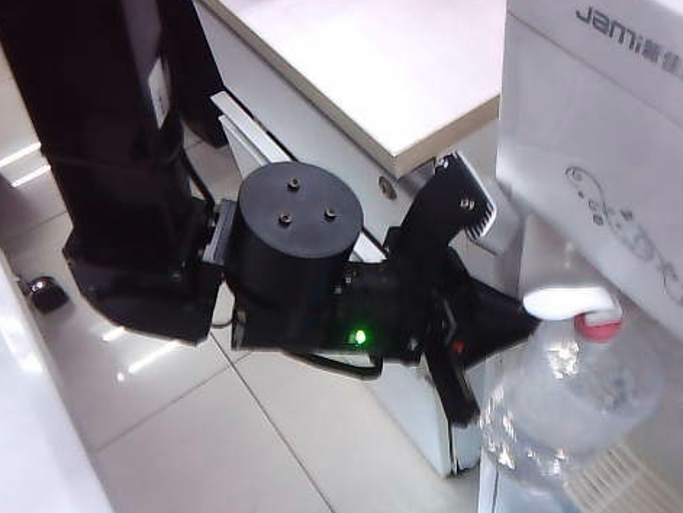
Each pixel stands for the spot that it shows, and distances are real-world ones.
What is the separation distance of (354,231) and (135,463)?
1.074 m

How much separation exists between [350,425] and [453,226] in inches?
36.23

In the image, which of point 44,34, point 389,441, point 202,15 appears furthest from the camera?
point 389,441

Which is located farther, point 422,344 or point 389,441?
point 389,441

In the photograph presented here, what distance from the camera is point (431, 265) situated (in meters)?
0.379

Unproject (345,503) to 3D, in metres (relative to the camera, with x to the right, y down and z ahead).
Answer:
(0.007, 0.426, 1.127)

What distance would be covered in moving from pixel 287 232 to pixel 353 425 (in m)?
0.958

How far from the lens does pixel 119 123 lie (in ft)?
0.889

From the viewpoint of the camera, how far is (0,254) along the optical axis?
488mm

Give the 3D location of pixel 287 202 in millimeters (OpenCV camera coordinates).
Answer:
(-26, -26, 322)

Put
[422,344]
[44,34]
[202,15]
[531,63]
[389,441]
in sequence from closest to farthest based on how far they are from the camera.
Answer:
1. [44,34]
2. [531,63]
3. [422,344]
4. [202,15]
5. [389,441]

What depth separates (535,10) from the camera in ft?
0.943

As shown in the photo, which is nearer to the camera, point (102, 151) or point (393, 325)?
point (102, 151)

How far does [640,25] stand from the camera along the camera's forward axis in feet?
0.785

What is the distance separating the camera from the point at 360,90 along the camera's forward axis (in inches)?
21.09

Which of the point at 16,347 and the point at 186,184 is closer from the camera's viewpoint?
the point at 186,184

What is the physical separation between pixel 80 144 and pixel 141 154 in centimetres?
2.3

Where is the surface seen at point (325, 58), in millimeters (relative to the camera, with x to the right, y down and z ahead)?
(-13, -167, 567)

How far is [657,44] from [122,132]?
0.680ft

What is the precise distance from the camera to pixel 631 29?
0.244 metres

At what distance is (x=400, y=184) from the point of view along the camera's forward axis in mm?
544

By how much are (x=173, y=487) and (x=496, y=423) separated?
3.067 ft

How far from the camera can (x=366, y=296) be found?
14.66 inches
